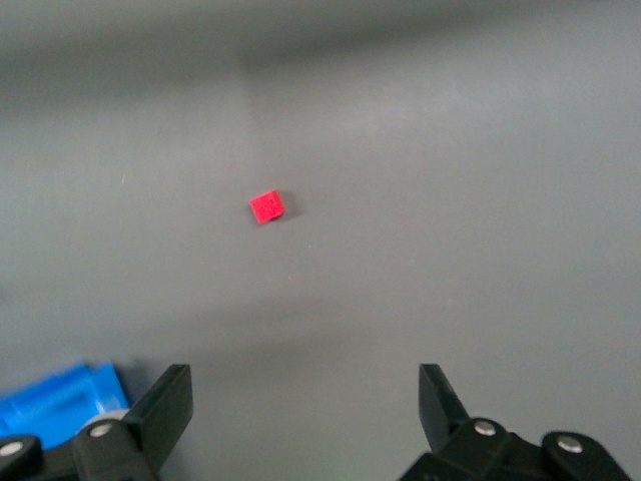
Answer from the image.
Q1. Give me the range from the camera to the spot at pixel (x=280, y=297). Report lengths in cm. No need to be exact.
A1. around 61 centimetres

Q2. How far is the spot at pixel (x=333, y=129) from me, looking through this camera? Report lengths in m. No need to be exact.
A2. around 0.56 metres

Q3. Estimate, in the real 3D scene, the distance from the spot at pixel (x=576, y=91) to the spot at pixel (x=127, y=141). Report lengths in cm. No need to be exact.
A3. around 65 centimetres

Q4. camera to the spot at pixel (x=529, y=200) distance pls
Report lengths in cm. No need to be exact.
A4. around 57 centimetres

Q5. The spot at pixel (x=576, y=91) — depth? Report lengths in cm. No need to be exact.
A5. around 54 centimetres

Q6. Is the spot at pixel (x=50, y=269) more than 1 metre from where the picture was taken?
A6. no

